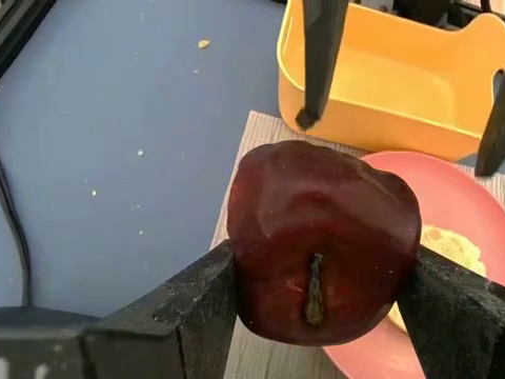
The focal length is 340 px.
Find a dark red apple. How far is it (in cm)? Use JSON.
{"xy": [320, 247], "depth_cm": 8.7}
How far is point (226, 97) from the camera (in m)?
0.32
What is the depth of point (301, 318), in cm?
9.2
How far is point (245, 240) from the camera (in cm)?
9.0
